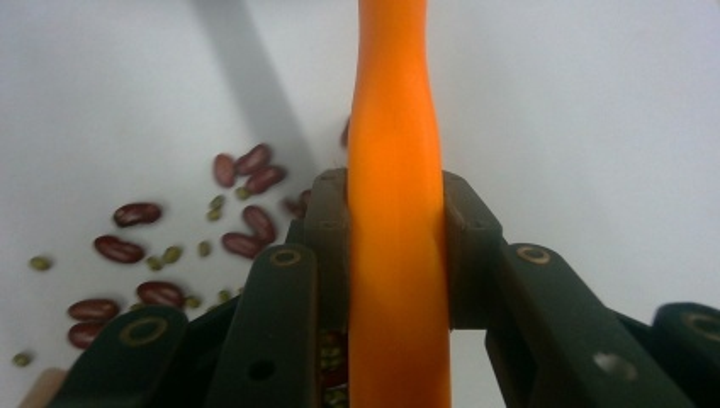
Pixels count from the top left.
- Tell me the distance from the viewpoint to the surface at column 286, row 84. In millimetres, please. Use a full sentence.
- The surface at column 286, row 84 lies at roughly 154 millimetres from the camera.
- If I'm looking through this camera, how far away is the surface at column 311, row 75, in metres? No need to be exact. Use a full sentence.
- In camera coordinates, the surface at column 311, row 75 has a depth of 0.16 metres.
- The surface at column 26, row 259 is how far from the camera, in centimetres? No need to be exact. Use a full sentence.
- The surface at column 26, row 259 is at a depth of 12 centimetres.
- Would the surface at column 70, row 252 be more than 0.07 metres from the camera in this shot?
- yes
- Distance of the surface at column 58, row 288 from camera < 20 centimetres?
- yes
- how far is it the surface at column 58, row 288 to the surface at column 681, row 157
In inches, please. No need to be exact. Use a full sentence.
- The 3D distance between the surface at column 58, row 288 and the surface at column 681, row 157 comes to 12 inches.
